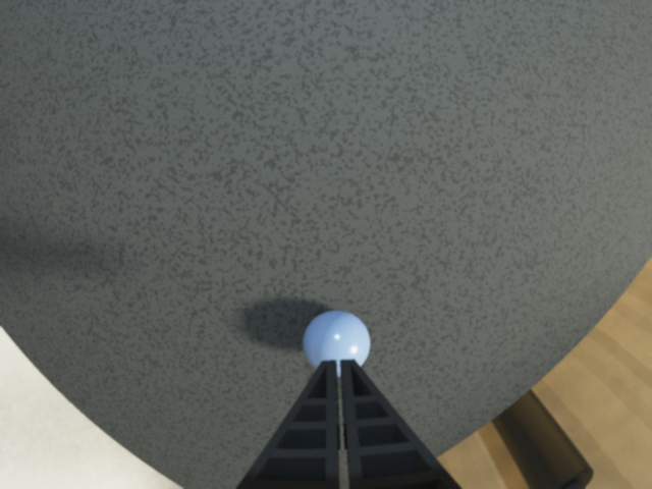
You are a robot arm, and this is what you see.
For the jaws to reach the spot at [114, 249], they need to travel 14.8 cm left, 1.7 cm up and 9.3 cm forward.
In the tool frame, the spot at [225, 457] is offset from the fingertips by 9.5 cm left, 17.9 cm down and 9.0 cm forward.
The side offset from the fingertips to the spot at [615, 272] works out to 24.3 cm right.
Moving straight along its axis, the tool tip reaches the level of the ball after 6.0 cm.
